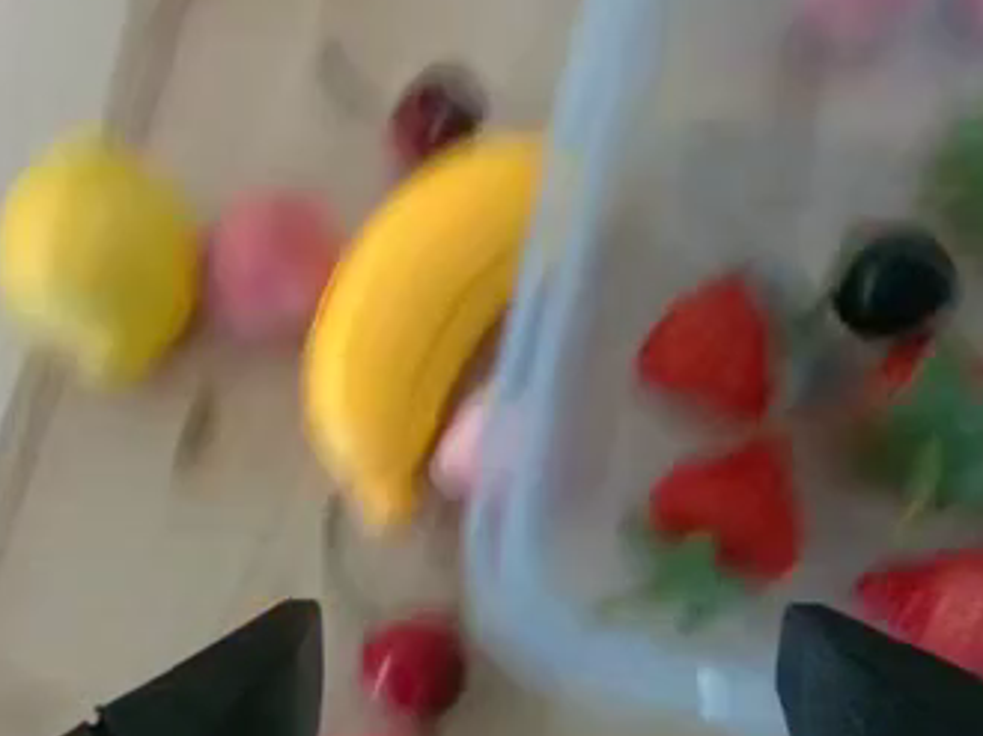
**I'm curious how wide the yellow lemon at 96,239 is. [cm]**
That'd be about 4.7 cm.

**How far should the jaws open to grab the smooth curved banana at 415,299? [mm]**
Close to 35 mm.

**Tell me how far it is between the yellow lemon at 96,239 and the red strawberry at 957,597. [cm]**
Around 18.9 cm.

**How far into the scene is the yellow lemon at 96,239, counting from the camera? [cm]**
Its depth is about 20.4 cm.

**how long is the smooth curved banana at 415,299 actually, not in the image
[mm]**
around 83 mm

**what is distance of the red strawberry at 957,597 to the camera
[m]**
It's 0.185 m away.

